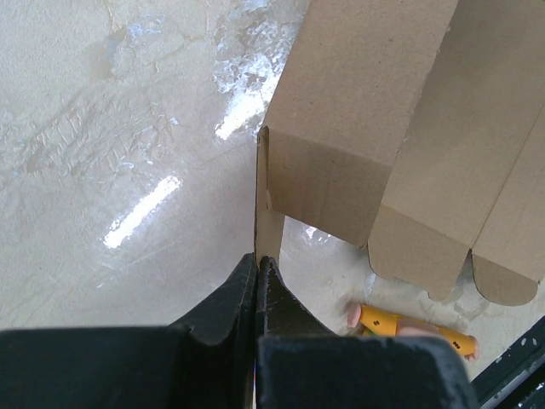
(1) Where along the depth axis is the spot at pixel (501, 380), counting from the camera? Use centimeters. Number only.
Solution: 25.9
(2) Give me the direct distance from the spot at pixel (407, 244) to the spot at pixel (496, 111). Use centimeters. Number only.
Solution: 10.6
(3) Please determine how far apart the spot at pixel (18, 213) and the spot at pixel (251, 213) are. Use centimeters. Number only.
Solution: 14.8
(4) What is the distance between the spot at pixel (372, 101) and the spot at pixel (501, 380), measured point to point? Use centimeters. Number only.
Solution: 26.5
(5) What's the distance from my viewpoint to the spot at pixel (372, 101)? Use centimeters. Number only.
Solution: 12.0
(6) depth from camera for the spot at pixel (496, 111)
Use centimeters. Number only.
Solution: 21.6
